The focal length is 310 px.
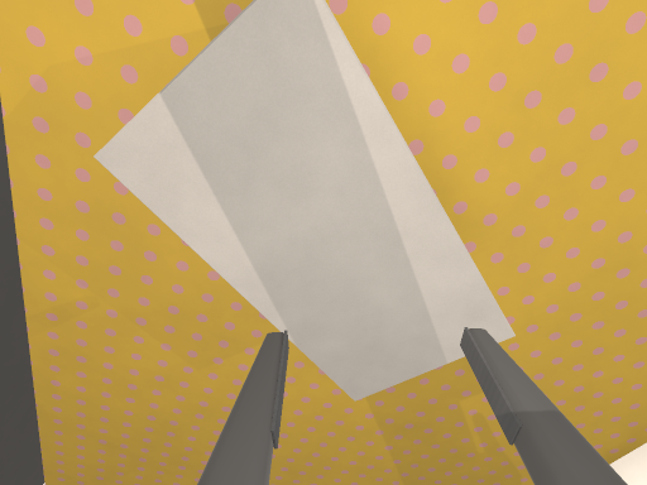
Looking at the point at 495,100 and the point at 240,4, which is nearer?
the point at 240,4

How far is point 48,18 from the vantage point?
0.189m

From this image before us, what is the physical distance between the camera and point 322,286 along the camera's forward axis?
6.52 inches

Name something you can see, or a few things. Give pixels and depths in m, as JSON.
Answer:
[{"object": "box", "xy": [307, 198], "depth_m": 0.141}]

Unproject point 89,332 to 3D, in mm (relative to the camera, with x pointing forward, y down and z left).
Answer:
(322, 93, 241)

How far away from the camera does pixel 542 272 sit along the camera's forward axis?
0.276 m

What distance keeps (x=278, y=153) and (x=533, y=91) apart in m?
0.183

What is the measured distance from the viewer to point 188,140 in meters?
0.129

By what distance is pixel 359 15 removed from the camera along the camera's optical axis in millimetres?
186

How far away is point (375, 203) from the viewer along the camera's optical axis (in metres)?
0.142

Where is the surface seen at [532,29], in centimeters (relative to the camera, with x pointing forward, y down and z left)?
(18.8, -12.8, -12.6)

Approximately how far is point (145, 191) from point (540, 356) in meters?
0.389

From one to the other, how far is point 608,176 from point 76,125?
386 millimetres

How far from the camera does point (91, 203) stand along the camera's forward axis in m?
0.250

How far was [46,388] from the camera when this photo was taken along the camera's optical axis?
1.212 ft

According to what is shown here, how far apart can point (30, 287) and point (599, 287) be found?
0.524 meters

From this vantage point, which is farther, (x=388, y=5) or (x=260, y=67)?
(x=388, y=5)

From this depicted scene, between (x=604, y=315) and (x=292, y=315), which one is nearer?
(x=292, y=315)
